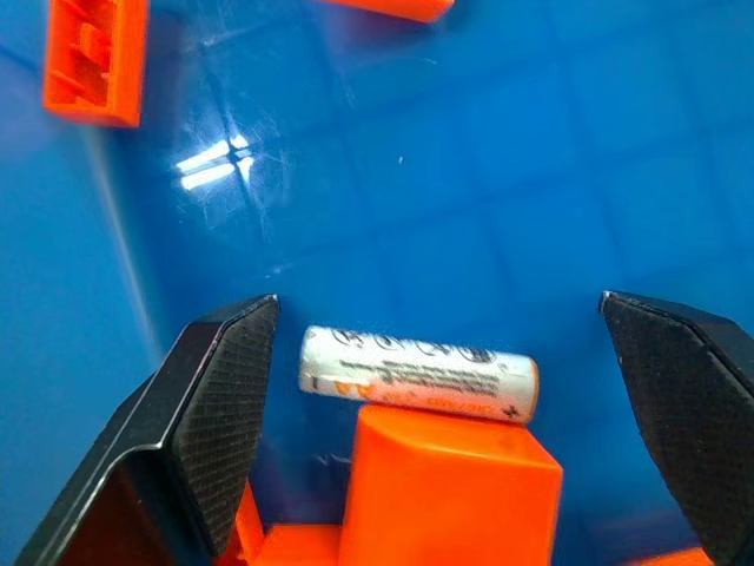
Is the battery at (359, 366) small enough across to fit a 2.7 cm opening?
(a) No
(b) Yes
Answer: b
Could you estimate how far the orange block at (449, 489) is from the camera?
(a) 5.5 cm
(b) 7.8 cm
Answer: b
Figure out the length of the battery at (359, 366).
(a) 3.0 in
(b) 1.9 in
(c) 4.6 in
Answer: b
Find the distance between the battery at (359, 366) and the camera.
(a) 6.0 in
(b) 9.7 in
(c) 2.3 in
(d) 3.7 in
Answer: d
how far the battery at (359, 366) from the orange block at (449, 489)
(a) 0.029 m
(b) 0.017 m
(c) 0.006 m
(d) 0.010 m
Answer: a
